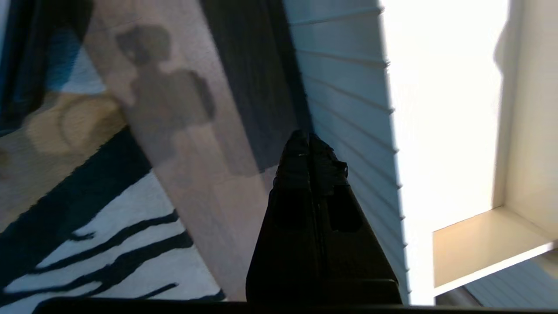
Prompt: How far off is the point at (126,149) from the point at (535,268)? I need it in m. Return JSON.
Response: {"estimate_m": 0.606}

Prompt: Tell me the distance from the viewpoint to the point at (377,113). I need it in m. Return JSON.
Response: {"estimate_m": 0.136}

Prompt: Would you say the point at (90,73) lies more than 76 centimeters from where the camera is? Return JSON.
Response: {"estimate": false}

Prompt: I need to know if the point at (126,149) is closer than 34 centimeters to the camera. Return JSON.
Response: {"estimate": false}

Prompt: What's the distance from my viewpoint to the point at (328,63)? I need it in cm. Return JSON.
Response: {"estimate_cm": 17.8}

